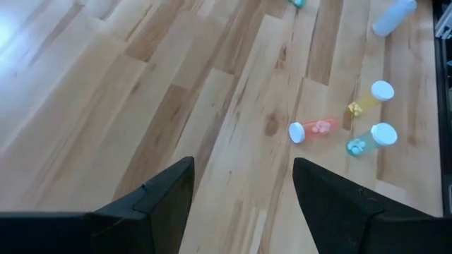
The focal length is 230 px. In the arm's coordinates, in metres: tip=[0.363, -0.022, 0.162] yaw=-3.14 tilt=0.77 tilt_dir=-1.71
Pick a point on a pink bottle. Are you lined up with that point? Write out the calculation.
Pink bottle: at (313, 129)
Spot straight below the gripper: (217, 205)
Offset right in the picture ~ 0.133 m
Offset up in the picture ~ 0.103 m
Picture right, in the arm's axes = (cos(yaw), sin(yaw)) = (cos(-3.14), sin(-3.14)) = (-1.000, -0.002)
Picture up, in the arm's axes = (-sin(yaw), cos(yaw)) = (0.002, -1.000)
Move = offset right * picture right + offset up * picture up = 0.133 * (-1.000, -0.002) + 0.103 * (0.002, -1.000) = (-0.133, -0.103) m
New position = tip + move = (0.363, -0.022) + (-0.133, -0.103) = (0.230, -0.125) m
Length of the move = sqrt((-0.133)**2 + (-0.103)**2) = 0.168 m
Lined up (within 0.02 m)? 0.168 >= 0.02, so no
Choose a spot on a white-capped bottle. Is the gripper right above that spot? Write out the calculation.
White-capped bottle: at (390, 16)
Spot straight below the gripper: (217, 205)
Offset right in the picture ~ 0.283 m
Offset up in the picture ~ 0.301 m
Picture right, in the arm's axes = (cos(yaw), sin(yaw)) = (cos(-3.14), sin(-3.14)) = (-1.000, -0.002)
Picture up, in the arm's axes = (-sin(yaw), cos(yaw)) = (0.002, -1.000)
Move = offset right * picture right + offset up * picture up = 0.283 * (-1.000, -0.002) + 0.301 * (0.002, -1.000) = (-0.282, -0.302) m
New position = tip + move = (0.363, -0.022) + (-0.282, -0.302) = (0.081, -0.324) m
Length of the move = sqrt((-0.282)**2 + (-0.302)**2) = 0.413 m
Lined up (within 0.02 m)? 0.413 >= 0.02, so no
